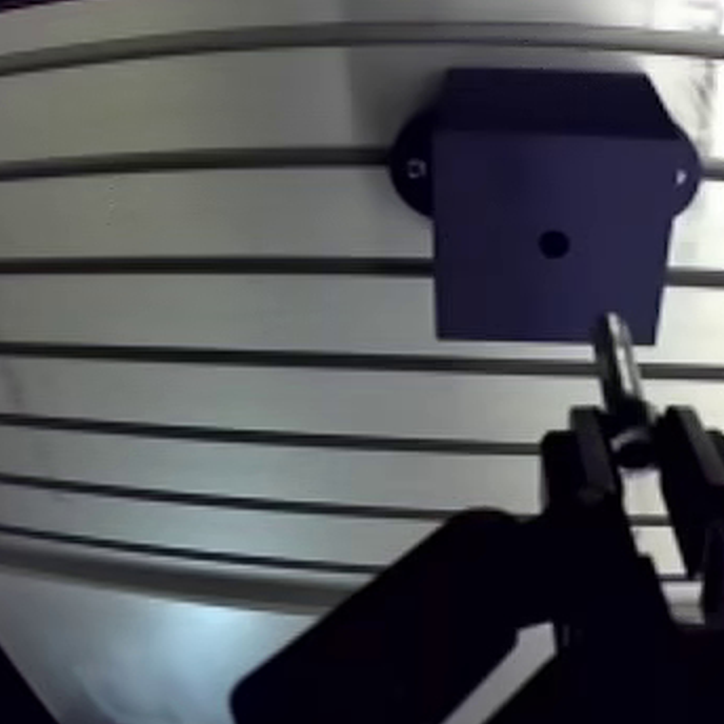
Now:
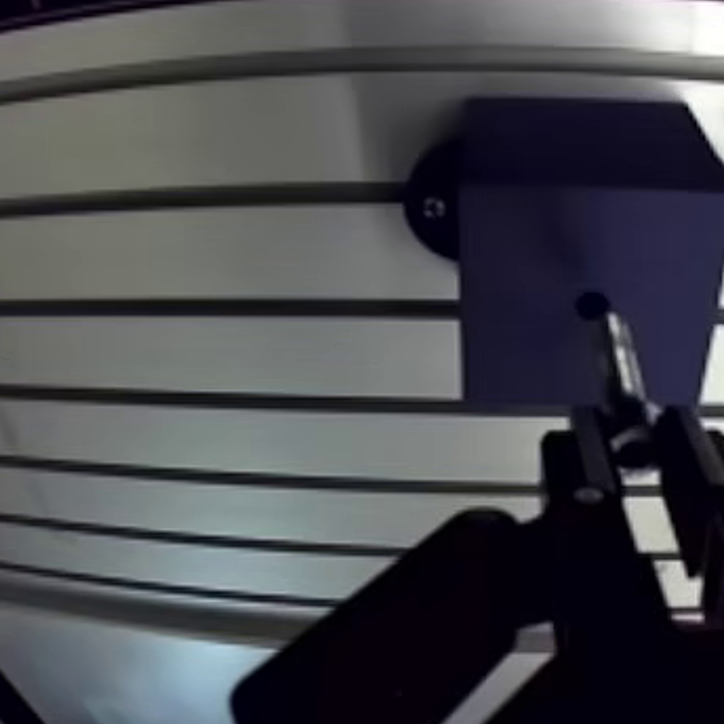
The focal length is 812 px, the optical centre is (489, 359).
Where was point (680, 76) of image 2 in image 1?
[642, 50]
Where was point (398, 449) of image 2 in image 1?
[383, 406]
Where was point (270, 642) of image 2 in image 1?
[259, 605]
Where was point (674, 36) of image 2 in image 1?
[633, 13]
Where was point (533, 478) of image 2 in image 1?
[511, 437]
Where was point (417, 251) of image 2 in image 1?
[401, 210]
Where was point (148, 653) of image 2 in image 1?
[142, 618]
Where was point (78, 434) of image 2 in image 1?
[82, 391]
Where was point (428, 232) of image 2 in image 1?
[410, 192]
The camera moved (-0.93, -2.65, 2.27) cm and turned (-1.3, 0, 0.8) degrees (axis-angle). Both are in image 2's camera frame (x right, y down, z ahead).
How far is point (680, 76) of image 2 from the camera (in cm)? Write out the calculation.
Same point in image 1: (642, 50)
Lens distortion: too large to triangulate
Estimated depth ≈ 25.5 cm
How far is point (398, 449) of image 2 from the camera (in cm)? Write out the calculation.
Same point in image 1: (383, 406)
Lens distortion: small
Corrected for the turn = (383, 406) rotated by (1.3, 0, -0.8) degrees = (384, 389)
Shift in y = 389 - 449 = -60 px
Pixels from centre = 389 - 359 = 30 px
Depth = (focal length × move down - pixels from centre × move ahead) / shift = (812 × (-2.65) - 30 × 2.27) / (-60) = (-2151.8 - 68.1) / (-60) = -2219.9 / (-60) = 37.0 cm
